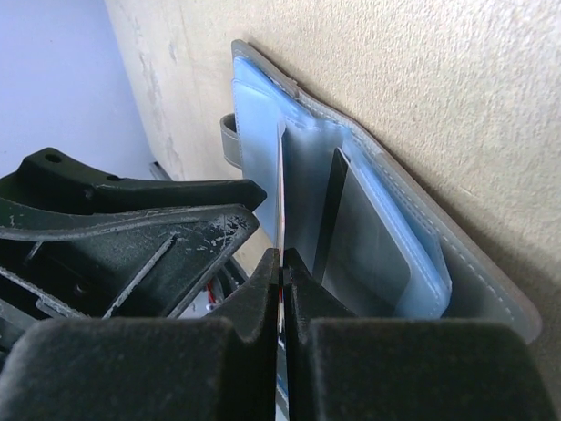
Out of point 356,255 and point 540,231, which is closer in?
Point 540,231.
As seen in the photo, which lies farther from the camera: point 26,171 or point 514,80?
Point 26,171.
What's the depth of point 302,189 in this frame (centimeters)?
14.9 cm.
